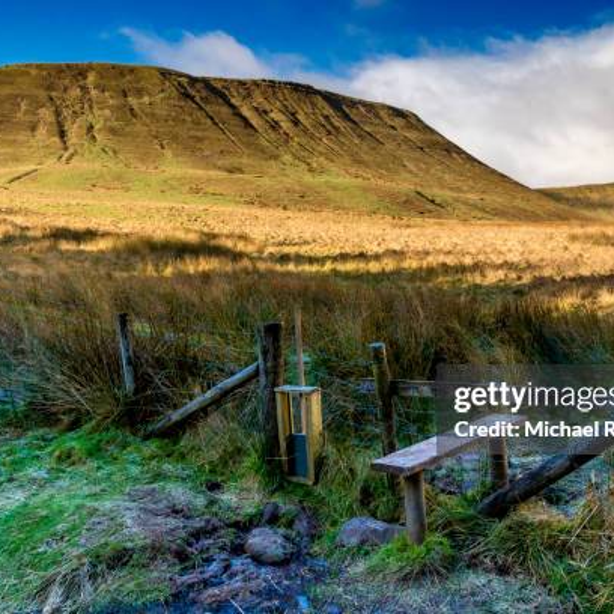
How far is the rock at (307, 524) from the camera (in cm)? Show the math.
Edge pixels: (305, 509), (305, 540)
Actual size ≈ 21.4 cm
Size in pixels = 540 − 509 = 31 px
Focal length ≈ 690 px
Distance from the camera = focal length × actual size / size in pixels = 690 × 21.4 / 31 = 476.3 cm
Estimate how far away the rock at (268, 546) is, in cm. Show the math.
Edge pixels: (243, 546), (293, 546)
Actual size ≈ 31.8 cm
Size in pixels = 293 − 243 = 50 px
Distance from the camera = focal length × actual size / size in pixels = 690 × 31.8 / 50 = 438.8 cm
